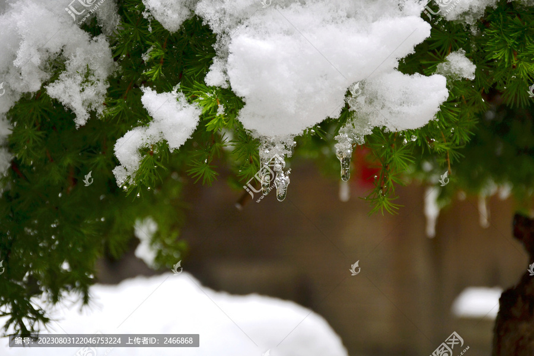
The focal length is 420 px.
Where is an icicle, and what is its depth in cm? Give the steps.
Pixel: (275, 165)
Edge pixels: (277, 137), (278, 200)
Apparent span = sqrt((278 - 277)^2 + (200 - 137)^2) = 63 px
Actual span: about 5.5 cm
Depth = focal length * actual span / apparent span = 420 * 5.5 / 63 = 36.7 cm
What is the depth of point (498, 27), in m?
0.358
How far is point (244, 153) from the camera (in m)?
0.362
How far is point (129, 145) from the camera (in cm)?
36.2
